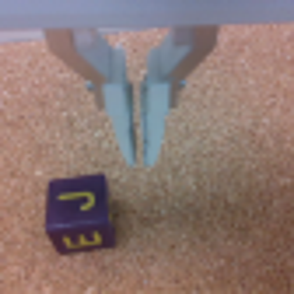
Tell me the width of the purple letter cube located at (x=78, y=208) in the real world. 0.034 m
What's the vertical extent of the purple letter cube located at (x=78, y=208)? 0.035 m
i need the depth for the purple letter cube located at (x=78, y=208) 0.212 m
